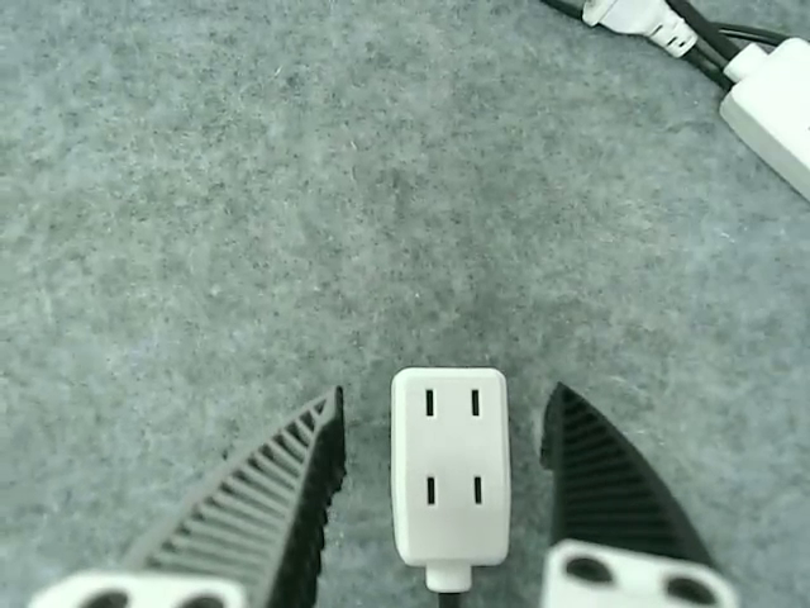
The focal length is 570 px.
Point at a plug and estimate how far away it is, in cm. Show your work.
Pixel: (451, 487)
Edges: (391, 480), (509, 480)
Apparent size = 509 - 391 = 118 px
True size ≈ 3.0 cm
Distance = focal length · true size / apparent size = 570 · 3.0 / 118 = 14.5 cm
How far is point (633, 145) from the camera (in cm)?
19.9
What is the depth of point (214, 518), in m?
0.09
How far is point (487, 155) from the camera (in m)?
0.19
